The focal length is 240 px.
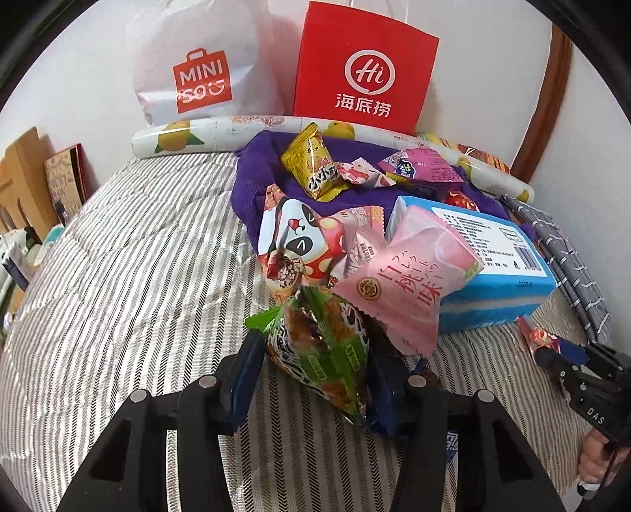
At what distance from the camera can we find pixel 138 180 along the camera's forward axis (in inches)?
9.89

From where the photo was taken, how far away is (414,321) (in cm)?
8.6

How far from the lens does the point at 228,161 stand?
30.1 cm

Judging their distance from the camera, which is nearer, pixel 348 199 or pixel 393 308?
pixel 393 308

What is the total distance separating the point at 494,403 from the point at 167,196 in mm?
312

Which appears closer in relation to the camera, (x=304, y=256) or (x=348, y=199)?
(x=304, y=256)

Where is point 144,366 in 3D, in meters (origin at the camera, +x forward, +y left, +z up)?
(0.109, 0.097, -0.054)

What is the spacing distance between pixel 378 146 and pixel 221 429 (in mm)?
384

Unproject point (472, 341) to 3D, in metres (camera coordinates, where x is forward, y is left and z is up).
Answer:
(0.150, -0.122, -0.051)

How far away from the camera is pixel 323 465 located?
0.09 m

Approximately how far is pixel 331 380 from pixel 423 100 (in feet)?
1.51

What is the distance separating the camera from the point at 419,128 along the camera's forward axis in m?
0.45

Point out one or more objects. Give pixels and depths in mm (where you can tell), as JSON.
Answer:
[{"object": "pink peach packet", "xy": [406, 284], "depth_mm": 88}, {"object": "lemon-print roll", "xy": [177, 138], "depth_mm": 277}, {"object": "purple cloth", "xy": [252, 177], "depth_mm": 188}, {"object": "blue tissue pack", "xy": [492, 252], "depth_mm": 133}, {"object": "striped bed cover", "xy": [138, 275], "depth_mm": 151}, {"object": "white shopping bag", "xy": [201, 71]}]

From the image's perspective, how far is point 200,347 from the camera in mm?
126

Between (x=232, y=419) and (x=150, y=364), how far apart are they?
0.279 ft

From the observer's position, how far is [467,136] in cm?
46.1

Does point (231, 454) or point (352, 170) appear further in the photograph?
point (352, 170)

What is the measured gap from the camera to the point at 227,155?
316 mm
